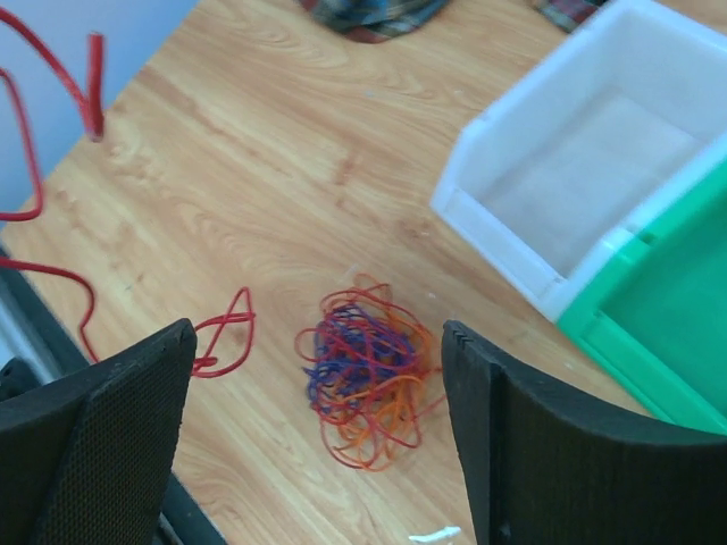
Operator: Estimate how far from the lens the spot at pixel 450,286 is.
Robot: 0.370 meters.
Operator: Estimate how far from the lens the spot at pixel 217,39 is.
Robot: 0.541 meters.
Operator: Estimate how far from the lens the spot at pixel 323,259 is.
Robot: 0.408 meters.
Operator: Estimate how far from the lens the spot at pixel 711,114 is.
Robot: 0.326 meters.
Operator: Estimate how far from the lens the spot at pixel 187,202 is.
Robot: 0.473 meters.
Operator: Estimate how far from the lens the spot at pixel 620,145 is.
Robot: 0.367 meters.
